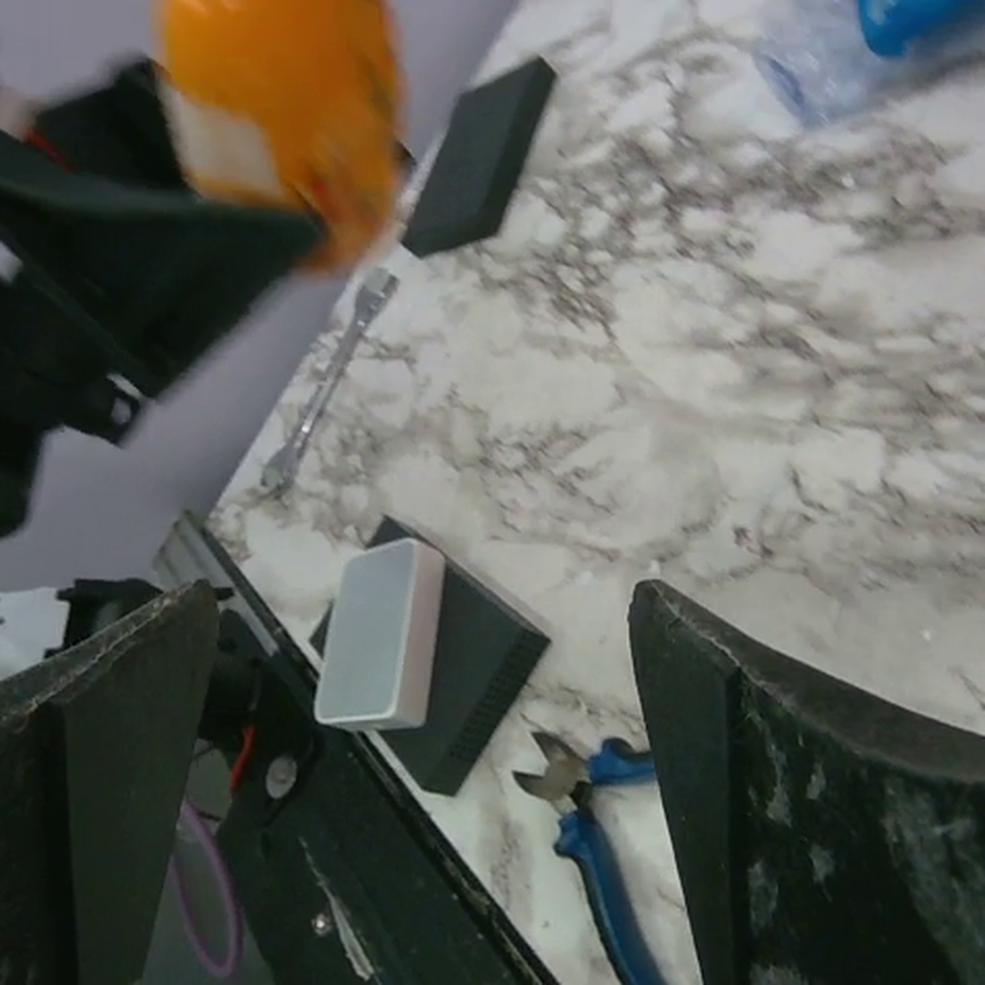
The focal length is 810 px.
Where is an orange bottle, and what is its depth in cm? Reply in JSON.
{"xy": [282, 79], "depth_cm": 20.7}
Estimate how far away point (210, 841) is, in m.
0.554
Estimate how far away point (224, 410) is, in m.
0.810
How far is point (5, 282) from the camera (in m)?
0.308
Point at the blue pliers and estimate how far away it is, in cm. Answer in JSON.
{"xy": [572, 777], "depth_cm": 36.2}
